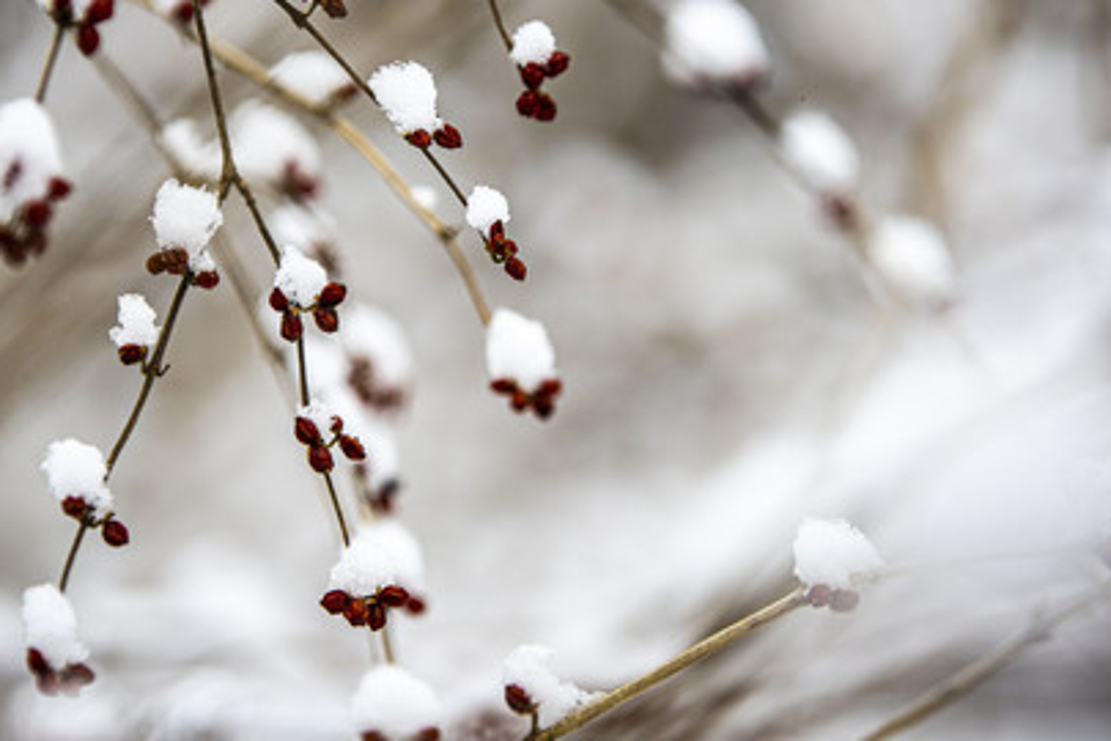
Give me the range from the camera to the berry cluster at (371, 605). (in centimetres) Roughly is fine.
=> The distance between the lens and the berry cluster at (371, 605) is 17 cm.
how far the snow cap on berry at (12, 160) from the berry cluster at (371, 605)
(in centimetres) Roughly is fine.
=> Straight-line distance, the snow cap on berry at (12, 160) to the berry cluster at (371, 605): 9 cm.
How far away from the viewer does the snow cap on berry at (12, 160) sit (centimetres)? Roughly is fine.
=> As far as I can tell, the snow cap on berry at (12, 160) is 17 cm from the camera.
